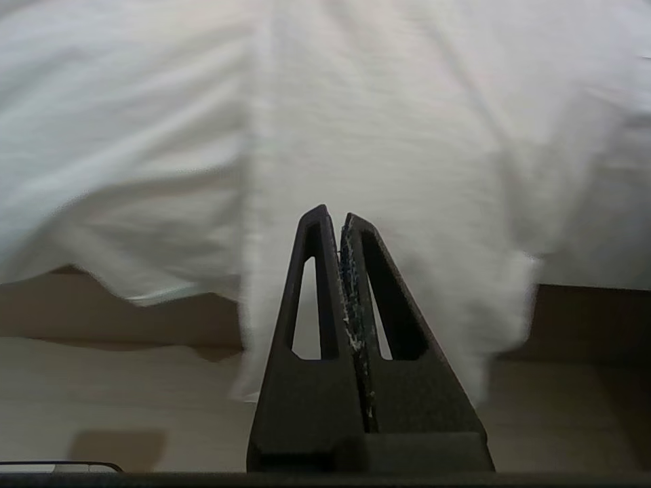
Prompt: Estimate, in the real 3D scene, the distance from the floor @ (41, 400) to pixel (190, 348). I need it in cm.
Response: 28.2

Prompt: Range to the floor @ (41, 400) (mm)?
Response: 792

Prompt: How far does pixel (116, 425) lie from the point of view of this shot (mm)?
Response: 768

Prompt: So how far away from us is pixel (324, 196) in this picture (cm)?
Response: 38.4

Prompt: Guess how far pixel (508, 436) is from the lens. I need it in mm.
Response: 781

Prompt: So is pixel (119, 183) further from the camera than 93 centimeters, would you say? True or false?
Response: False.

